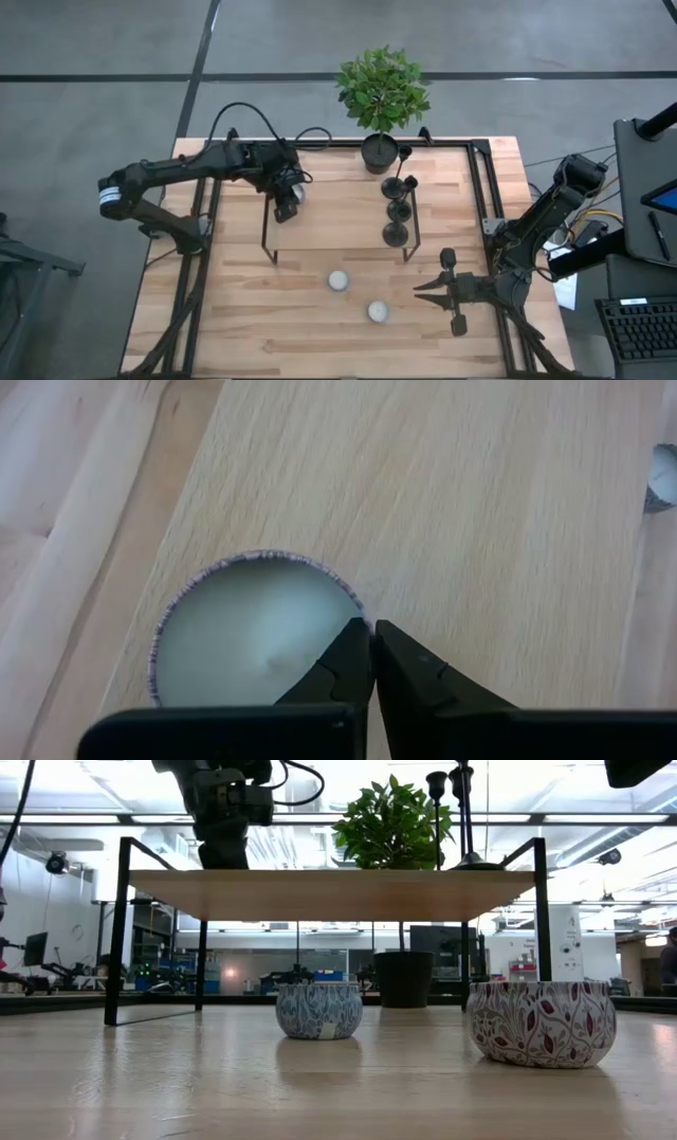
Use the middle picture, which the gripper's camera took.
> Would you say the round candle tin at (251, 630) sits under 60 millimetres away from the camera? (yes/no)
no
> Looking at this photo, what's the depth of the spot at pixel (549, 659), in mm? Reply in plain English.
Its depth is about 147 millimetres.
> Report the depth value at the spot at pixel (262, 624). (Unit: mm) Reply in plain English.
Its depth is about 117 millimetres.
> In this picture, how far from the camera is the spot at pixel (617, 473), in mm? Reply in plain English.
Around 163 millimetres.
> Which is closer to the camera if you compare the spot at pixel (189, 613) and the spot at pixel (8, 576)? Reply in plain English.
Pretty sure it's the spot at pixel (189, 613).
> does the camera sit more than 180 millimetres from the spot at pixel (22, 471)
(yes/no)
yes
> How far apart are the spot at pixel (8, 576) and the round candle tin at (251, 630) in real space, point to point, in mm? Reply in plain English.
Approximately 230 millimetres.
